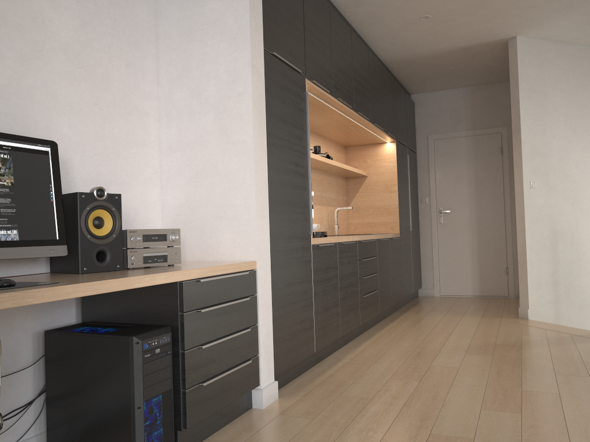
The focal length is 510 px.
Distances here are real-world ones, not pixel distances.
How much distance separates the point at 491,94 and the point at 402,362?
171 inches

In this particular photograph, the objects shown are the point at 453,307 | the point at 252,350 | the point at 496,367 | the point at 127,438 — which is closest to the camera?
the point at 127,438

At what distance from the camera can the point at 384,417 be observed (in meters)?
2.41

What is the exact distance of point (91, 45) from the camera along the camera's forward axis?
244 cm

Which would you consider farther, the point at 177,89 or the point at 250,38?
the point at 177,89

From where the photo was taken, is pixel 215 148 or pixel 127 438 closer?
pixel 127 438

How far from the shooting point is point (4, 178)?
1.84m

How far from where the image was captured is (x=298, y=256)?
310cm

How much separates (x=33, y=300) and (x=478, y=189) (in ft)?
19.6

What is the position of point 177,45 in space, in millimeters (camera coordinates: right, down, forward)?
(-654, -976, 2834)

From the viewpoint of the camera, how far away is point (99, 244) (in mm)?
2092

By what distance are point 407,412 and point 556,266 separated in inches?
127

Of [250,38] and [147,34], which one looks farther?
[147,34]

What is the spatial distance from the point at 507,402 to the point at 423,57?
152 inches

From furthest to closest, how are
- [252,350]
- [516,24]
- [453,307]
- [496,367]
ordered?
[453,307]
[516,24]
[496,367]
[252,350]

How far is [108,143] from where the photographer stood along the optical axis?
2521 mm

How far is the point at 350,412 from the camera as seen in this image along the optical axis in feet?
8.19

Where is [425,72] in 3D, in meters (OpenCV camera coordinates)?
(1.51, -1.72, 5.90)

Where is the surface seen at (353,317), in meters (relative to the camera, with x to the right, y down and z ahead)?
(0.46, 0.76, 4.04)

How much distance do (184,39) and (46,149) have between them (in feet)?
3.75

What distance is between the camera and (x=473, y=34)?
4.81m

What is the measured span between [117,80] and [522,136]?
150 inches

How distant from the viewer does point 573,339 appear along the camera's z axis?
3.92 m
